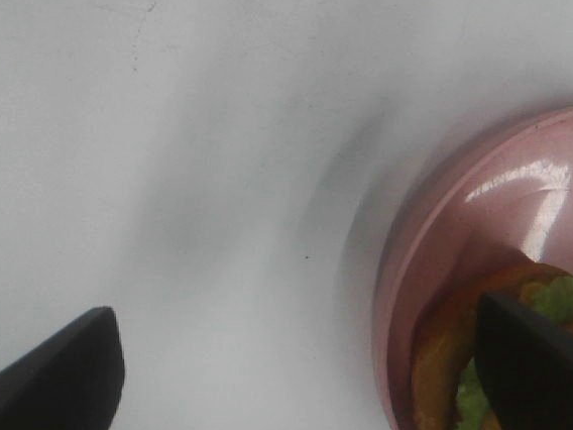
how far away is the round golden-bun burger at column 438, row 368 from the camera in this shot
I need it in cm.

21.2 centimeters

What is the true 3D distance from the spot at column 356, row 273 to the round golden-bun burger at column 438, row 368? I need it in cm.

5.1 centimeters

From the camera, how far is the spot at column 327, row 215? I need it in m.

0.215 meters

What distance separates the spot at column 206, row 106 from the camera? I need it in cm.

18.9 centimeters

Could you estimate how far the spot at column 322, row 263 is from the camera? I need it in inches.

8.7 inches

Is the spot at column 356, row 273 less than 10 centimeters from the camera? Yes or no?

no

